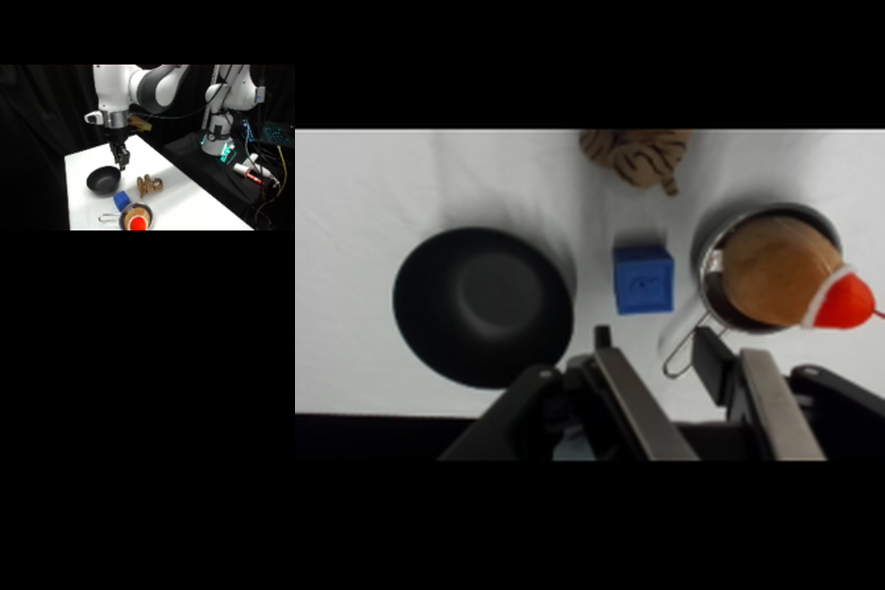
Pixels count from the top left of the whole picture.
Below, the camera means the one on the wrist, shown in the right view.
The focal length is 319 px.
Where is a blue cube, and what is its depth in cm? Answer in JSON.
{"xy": [643, 278], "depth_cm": 31.2}
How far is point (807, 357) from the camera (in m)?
0.40
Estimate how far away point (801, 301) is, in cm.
27.5
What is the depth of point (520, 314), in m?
0.38
